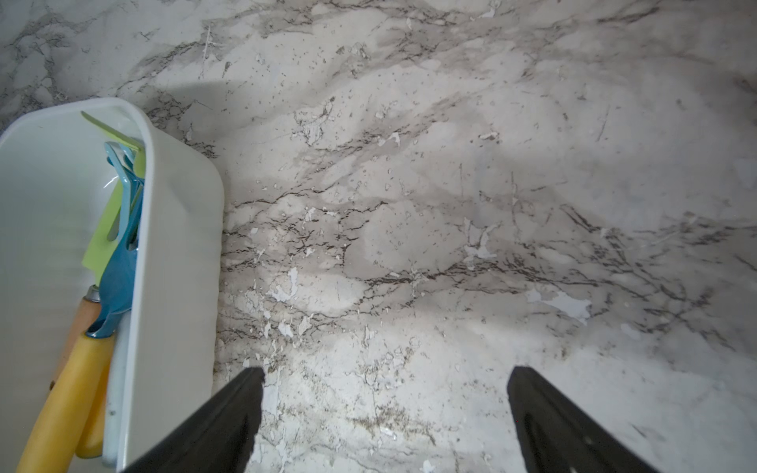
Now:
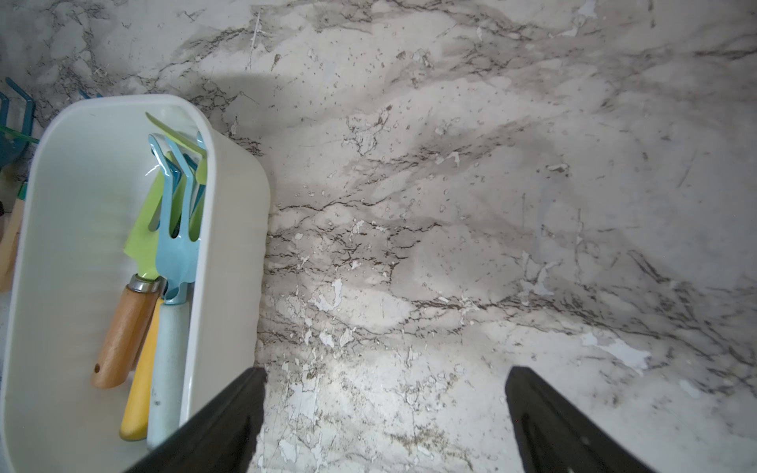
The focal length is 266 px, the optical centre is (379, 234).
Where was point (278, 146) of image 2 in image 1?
[232, 146]
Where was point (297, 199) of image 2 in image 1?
[251, 195]
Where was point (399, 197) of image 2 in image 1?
[346, 181]
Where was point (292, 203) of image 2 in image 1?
[246, 200]
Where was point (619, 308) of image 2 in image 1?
[557, 261]
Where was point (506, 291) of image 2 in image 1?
[452, 259]
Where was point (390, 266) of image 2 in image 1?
[343, 249]
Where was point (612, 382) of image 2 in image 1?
[558, 335]
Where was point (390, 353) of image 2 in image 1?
[348, 335]
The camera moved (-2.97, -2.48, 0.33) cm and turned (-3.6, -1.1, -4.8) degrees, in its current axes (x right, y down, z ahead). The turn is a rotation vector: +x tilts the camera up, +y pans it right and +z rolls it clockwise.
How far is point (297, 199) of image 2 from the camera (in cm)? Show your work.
Same point in image 1: (251, 195)
Lens distortion: small
Corrected for the turn = (251, 195) rotated by (3.6, 1.1, 4.8) degrees = (260, 168)
Parallax in x = 260 - 297 = -37 px
Pixels from centre = 260 - 379 = -119 px
Depth = (focal length · move right - pixels from centre · move ahead) / parallax = (266 · (-2.97) - (-119) · 0.33) / (-37) = (-790.02 - (-39.27)) / (-37) = -750.75 / (-37) = 20.3 cm
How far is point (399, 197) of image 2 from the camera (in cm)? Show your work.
Same point in image 1: (346, 181)
Lens distortion: small
Corrected for the turn = (346, 181) rotated by (3.6, 1.1, 4.8) degrees = (356, 161)
Parallax in x = 356 - 399 = -43 px
Pixels from centre = 356 - 379 = -23 px
Depth = (focal length · move right - pixels from centre · move ahead) / parallax = (266 · (-2.97) - (-23) · 0.33) / (-43) = (-790.02 - (-7.59)) / (-43) = -782.43 / (-43) = 18.2 cm
